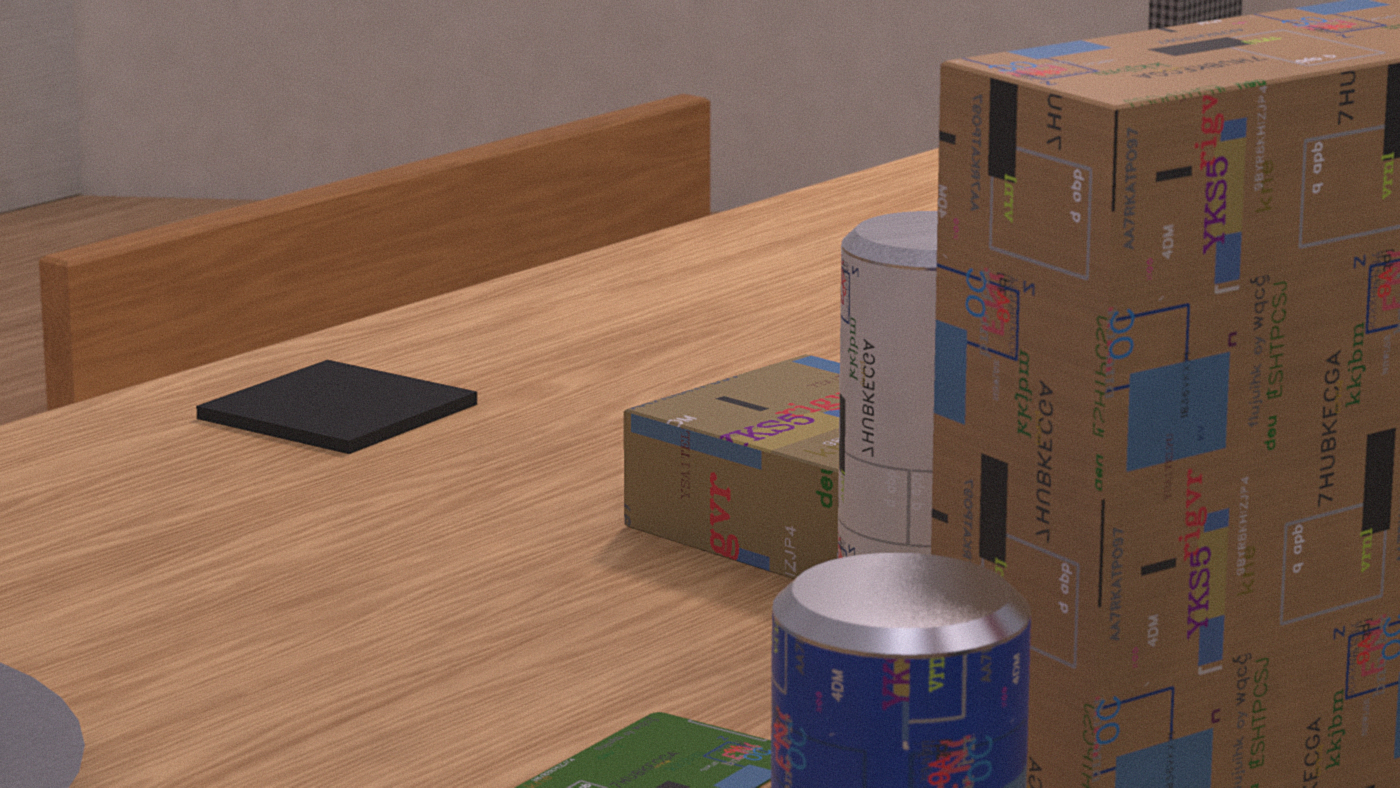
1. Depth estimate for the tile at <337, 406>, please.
1.29 m
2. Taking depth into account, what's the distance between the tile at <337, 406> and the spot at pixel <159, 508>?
0.11 m
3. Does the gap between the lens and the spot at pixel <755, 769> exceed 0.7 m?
yep
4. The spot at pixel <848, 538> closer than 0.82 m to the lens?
nope
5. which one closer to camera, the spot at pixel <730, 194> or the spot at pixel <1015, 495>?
the spot at pixel <1015, 495>
